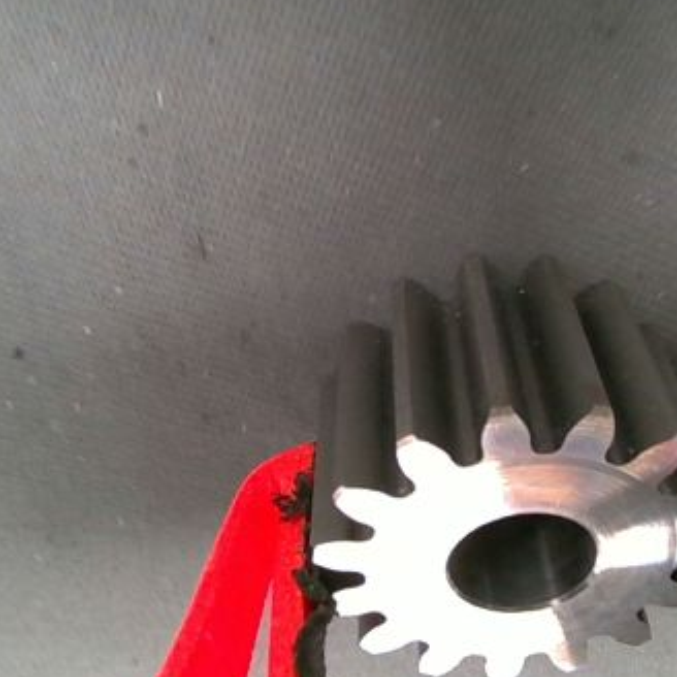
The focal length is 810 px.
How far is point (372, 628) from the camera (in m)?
0.083
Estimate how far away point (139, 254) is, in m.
0.085
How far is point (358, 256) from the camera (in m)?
0.087
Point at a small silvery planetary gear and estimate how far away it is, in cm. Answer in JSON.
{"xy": [525, 492], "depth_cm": 7.4}
